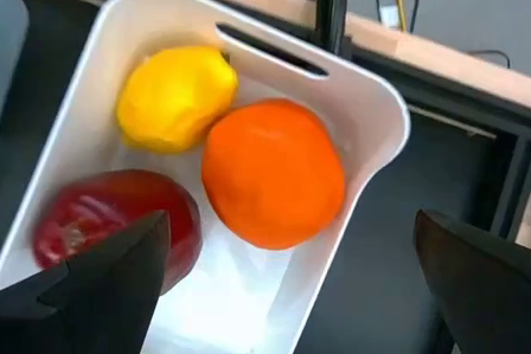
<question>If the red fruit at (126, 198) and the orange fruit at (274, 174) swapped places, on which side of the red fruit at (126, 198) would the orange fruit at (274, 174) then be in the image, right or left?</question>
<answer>left</answer>
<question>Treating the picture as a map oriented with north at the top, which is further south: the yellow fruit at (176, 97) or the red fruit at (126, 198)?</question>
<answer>the red fruit</answer>
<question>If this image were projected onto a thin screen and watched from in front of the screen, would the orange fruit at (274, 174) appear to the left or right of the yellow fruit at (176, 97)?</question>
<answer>right</answer>
